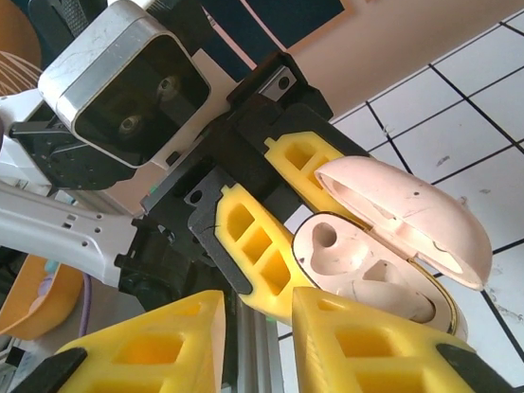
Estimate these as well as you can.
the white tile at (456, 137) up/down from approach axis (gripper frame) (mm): down by 84
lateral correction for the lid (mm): right by 37
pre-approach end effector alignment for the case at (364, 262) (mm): right by 30 and up by 2
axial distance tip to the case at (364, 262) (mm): 14
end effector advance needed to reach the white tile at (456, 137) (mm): 329
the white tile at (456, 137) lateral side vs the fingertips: right
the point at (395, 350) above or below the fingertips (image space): below
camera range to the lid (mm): 87
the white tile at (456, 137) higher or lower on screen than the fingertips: higher
